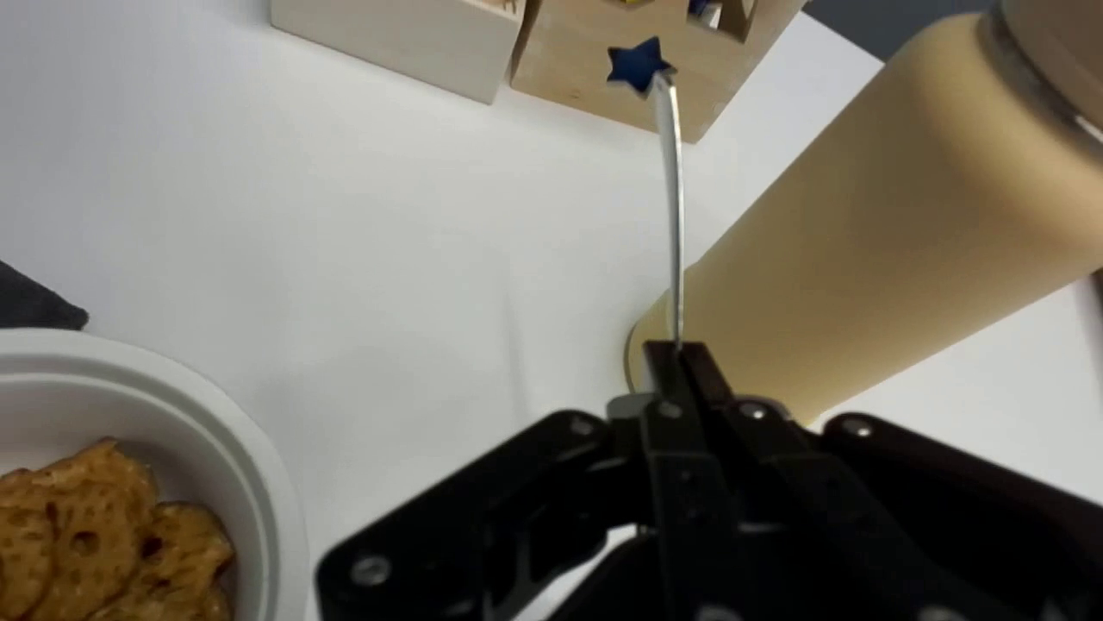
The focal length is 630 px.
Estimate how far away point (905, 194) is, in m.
0.190
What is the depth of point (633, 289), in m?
0.359
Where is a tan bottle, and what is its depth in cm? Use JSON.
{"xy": [844, 233], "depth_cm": 20.9}
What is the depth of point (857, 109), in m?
0.209
